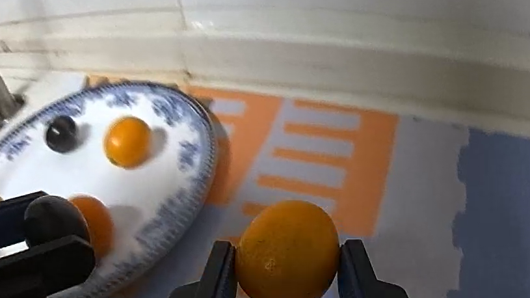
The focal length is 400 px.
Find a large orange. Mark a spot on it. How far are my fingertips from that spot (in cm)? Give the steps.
Where the fingertips would meet: pixel (290, 254), depth ≈ 12.9 cm
Large orange: pixel (289, 246), depth ≈ 10.6 cm
Ahead = object depth − fingertip depth = 10.6 − 12.9 = -2.3 cm
Right of the fingertips ≈ 0.0 cm
Down from the fingertips ≈ -0.9 cm
Distance = √(ahead² + right² + down²) = √((-2.3)² + 0.0² + (-0.9)²) = 2.5 cm
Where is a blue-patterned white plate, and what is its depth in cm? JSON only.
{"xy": [156, 200], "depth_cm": 23.3}
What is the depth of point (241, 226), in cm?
22.3
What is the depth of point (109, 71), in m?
0.385
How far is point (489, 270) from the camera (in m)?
0.182
